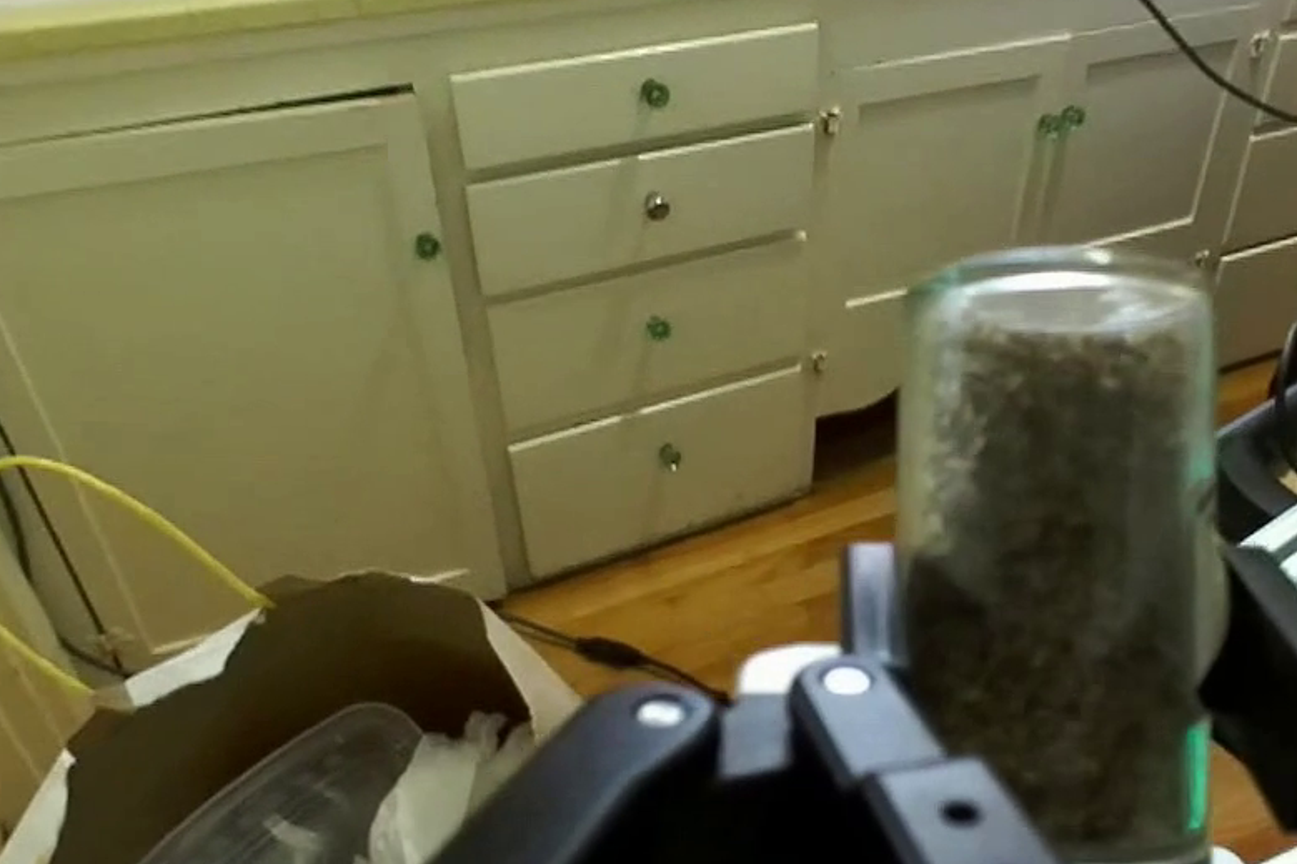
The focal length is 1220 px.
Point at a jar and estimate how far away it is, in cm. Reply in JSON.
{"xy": [1063, 428], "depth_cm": 14.9}
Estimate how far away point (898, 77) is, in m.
1.581
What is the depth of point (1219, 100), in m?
1.865
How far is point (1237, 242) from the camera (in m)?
2.082
